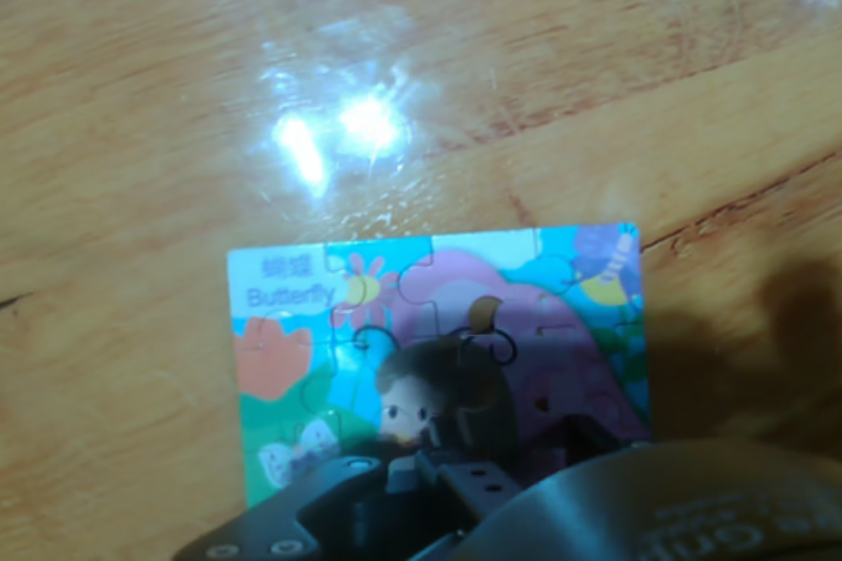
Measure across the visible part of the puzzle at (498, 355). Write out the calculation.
Actual size ≈ 12.1 cm
Endpoints: (238, 378), (644, 343)
Apparent size = sqrt((644 - 238)^2 + (378 - 343)^2) = 408 px
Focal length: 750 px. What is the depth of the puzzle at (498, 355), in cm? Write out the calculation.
Distance = focal length * actual size / apparent size = 750 * 12.1 / 408 = 22.2 cm
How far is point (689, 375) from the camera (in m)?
0.225
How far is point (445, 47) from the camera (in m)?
0.221
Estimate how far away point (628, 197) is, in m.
0.223
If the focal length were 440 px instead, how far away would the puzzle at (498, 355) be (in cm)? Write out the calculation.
Distance = focal length * actual size / apparent size = 440 * 12.1 / 408 = 13.0 cm
